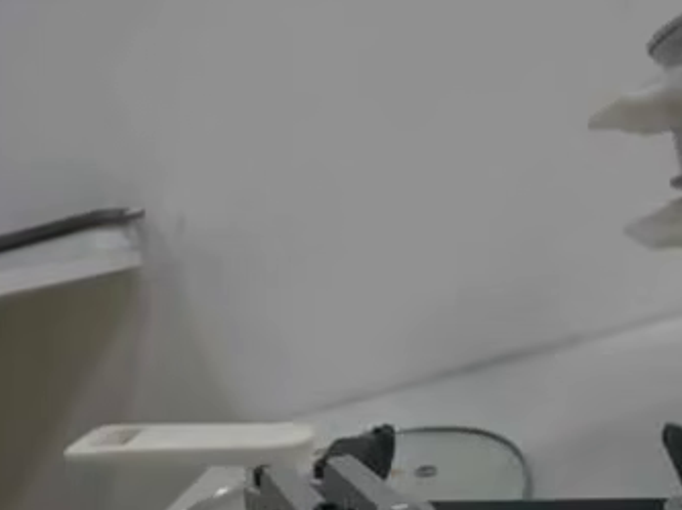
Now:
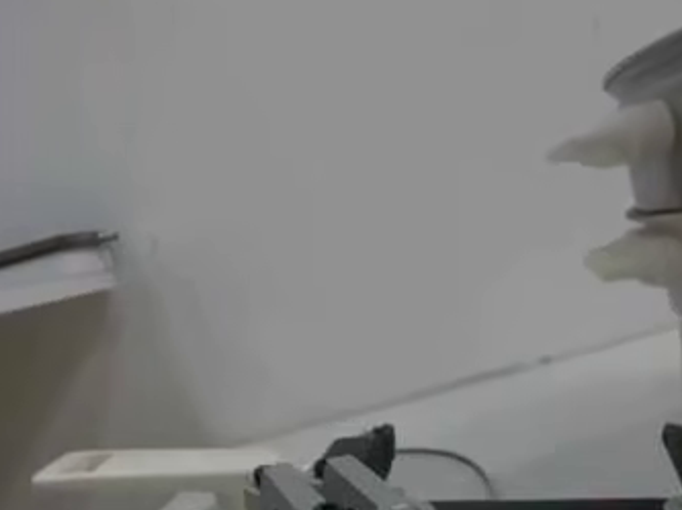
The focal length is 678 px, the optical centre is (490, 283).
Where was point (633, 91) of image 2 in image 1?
[681, 52]
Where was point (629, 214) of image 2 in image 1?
[675, 182]
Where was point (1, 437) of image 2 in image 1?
[32, 413]
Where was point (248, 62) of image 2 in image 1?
[272, 36]
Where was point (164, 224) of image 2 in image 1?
[190, 201]
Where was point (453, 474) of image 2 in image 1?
[488, 455]
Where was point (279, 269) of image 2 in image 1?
[305, 246]
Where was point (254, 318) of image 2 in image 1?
[280, 296]
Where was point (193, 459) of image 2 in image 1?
[225, 434]
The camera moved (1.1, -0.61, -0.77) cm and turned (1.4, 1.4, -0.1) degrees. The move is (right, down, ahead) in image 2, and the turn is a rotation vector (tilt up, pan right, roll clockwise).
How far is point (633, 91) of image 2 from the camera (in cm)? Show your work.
In image 1: (681, 52)
Lens distortion: small
Corrected for the turn = (681, 52) rotated by (-1.4, -1.4, 0.1) degrees = (662, 72)
Disparity in x = 662 - 633 = 29 px
Pixels from centre = 662 - 490 = 172 px
Depth = (focal length × move right - pixels from centre × move ahead) / disparity = (678 × 1.1 - 172 × (-0.77)) / 29 = (745.8 - (-132.44)) / 29 = 878.24 / 29 = 30.3 cm
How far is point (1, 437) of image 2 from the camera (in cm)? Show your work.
In image 1: (32, 413)
Lens distortion: small
Corrected for the turn = (32, 413) rotated by (-1.4, -1.4, 0.1) degrees = (5, 432)
Disparity in y = 432 - 437 = -5 px, too small to triangulate
Depth ≈ 72.0 cm
